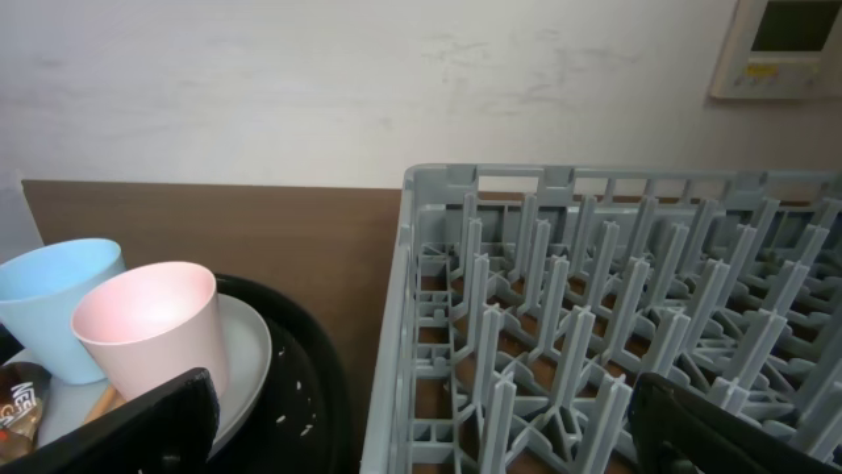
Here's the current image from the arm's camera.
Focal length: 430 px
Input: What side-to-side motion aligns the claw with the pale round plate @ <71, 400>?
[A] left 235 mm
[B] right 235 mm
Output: [A]
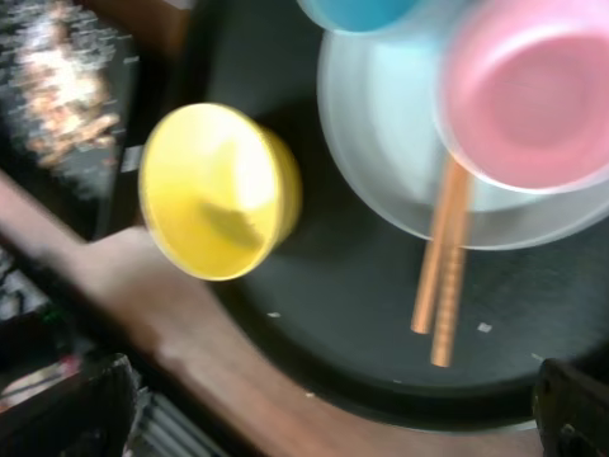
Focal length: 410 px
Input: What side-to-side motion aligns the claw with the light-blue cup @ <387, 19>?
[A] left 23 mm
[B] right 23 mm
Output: [B]
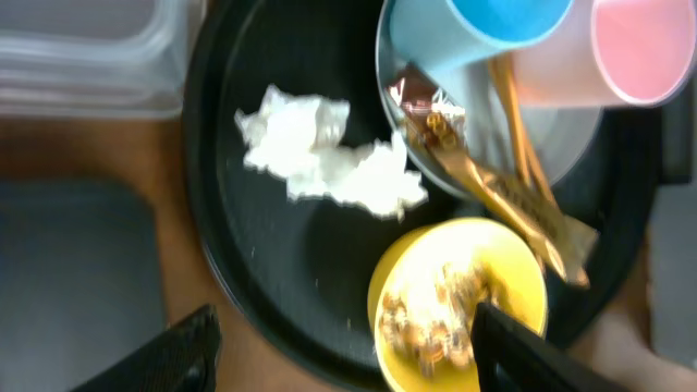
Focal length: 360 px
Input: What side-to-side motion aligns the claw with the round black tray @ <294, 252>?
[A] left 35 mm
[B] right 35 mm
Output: [A]
